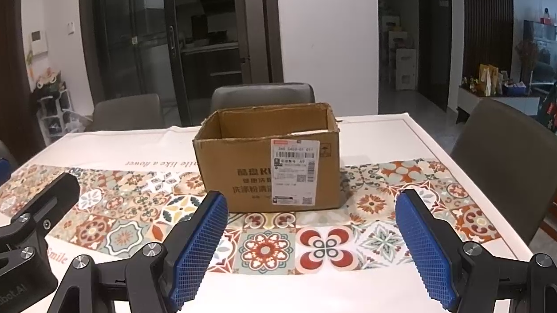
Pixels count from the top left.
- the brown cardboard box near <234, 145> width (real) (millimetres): 225
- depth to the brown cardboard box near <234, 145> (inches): 15.8
